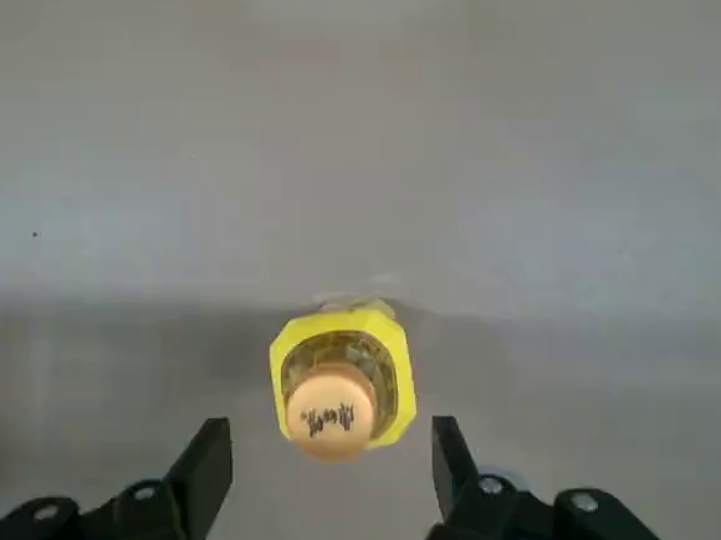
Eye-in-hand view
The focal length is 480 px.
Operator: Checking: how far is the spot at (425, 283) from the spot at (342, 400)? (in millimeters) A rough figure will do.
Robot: 224
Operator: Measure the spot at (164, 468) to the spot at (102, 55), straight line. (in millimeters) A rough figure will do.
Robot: 330
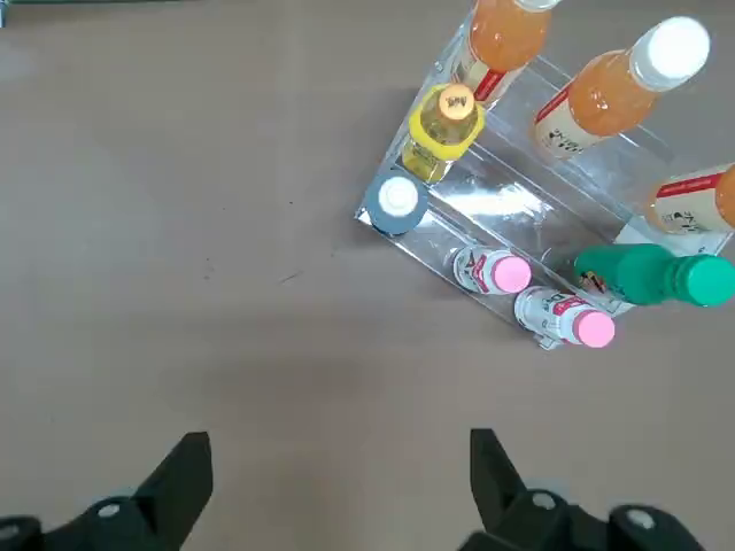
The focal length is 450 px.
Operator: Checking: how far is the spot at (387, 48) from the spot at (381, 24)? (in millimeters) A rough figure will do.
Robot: 36
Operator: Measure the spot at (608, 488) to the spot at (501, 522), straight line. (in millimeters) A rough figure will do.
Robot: 739
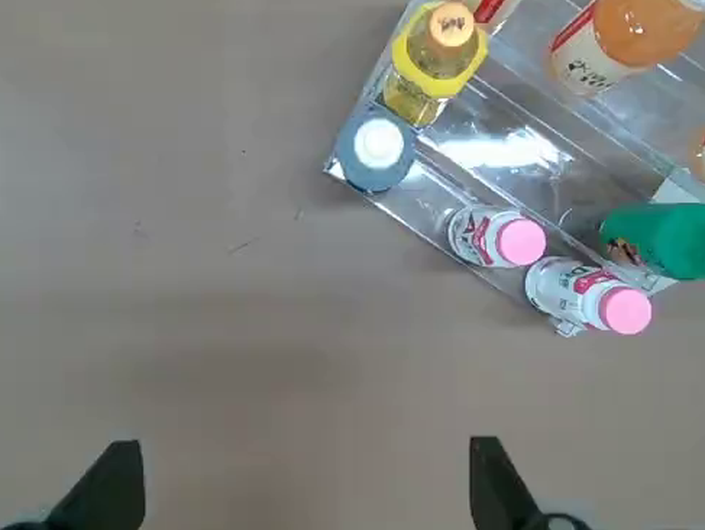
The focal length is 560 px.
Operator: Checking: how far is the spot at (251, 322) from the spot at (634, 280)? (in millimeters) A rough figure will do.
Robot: 422
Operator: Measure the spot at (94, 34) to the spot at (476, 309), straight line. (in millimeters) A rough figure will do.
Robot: 565
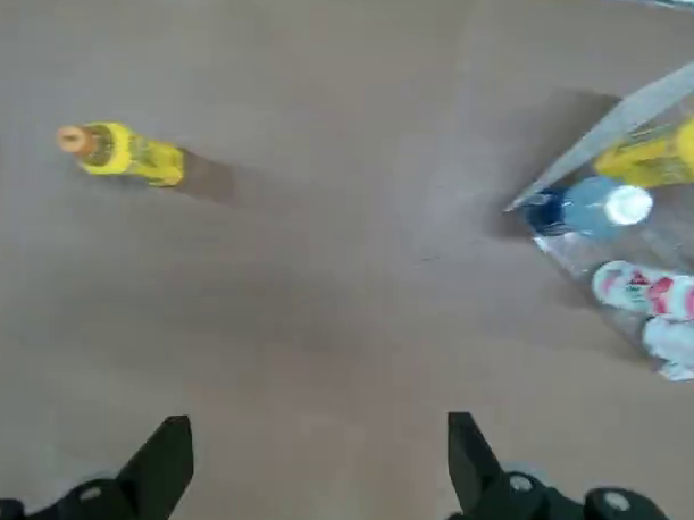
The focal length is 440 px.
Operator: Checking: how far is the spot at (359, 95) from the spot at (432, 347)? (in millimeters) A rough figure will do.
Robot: 399
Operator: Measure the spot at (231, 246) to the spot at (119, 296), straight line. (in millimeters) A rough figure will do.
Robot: 199
